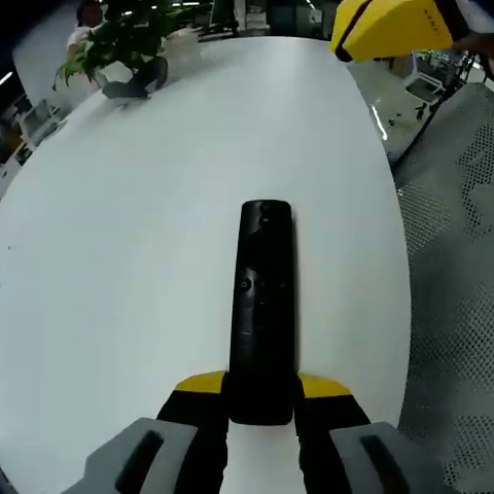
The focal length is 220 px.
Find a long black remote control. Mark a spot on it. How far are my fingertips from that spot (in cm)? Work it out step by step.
Where the fingertips would meet: pixel (260, 346), depth ≈ 12.4 cm
Long black remote control: pixel (259, 381), depth ≈ 10.2 cm
Ahead = object depth - fingertip depth = 10.2 - 12.4 = -2.2 cm
Right of the fingertips ≈ 0.0 cm
Down from the fingertips ≈ 1.1 cm
Straight-line distance = sqrt(ahead^2 + right^2 + down^2) = sqrt((-2.2)^2 + 0.0^2 + 1.1^2) = 2.5 cm
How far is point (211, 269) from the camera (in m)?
0.15
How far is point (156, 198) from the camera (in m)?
0.18
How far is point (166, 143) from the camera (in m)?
0.22
